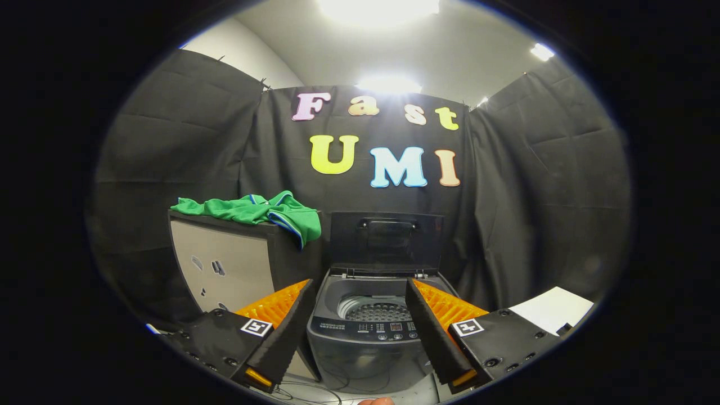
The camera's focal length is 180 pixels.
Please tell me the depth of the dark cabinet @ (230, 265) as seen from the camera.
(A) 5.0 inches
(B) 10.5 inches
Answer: (B)
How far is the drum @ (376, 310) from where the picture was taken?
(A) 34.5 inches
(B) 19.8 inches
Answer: (B)
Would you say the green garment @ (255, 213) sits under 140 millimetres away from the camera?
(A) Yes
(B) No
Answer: (B)
